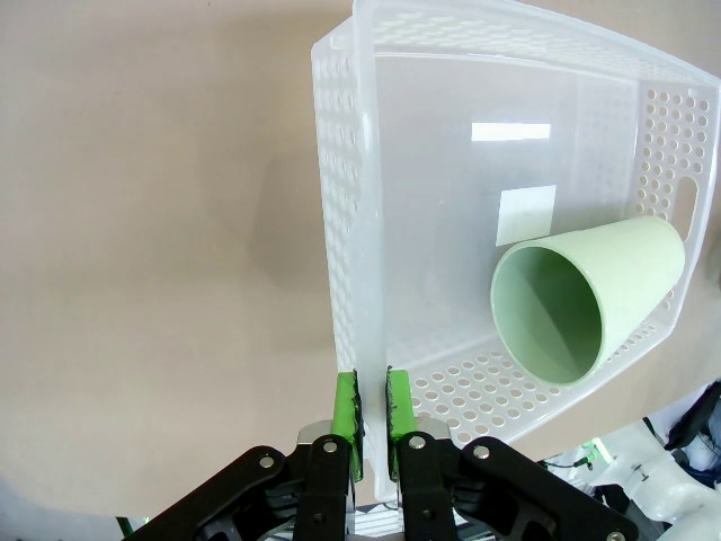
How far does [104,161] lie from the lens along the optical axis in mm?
195

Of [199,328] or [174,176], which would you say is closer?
[174,176]

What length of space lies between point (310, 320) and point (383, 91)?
0.155m

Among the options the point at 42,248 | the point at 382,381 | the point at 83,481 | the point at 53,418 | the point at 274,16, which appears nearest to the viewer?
the point at 382,381

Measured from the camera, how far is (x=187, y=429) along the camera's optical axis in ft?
0.962

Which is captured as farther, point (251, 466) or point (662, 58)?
point (662, 58)

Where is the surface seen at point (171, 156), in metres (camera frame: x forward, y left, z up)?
(0.204, 0.105, 0.067)

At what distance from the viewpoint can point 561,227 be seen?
0.845 feet

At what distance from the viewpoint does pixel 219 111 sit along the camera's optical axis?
0.654 ft

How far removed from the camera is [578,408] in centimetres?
40.0

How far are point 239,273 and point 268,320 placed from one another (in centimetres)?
3.9

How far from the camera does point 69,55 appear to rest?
0.161 m

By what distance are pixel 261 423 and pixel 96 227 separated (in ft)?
0.630

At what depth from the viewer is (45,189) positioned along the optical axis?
0.627 feet

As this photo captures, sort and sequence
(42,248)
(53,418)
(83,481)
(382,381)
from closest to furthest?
(382,381)
(42,248)
(53,418)
(83,481)

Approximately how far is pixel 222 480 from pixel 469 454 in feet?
0.202

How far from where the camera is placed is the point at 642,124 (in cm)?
24.4

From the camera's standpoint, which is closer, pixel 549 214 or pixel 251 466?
pixel 251 466

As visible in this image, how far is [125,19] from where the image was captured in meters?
0.162

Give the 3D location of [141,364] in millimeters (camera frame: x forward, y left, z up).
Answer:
(258, 156, -63)

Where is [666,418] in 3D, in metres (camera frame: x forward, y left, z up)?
(1.589, -1.573, -0.735)

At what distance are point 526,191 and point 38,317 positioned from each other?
13.36 inches

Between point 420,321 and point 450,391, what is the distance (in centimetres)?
4.6
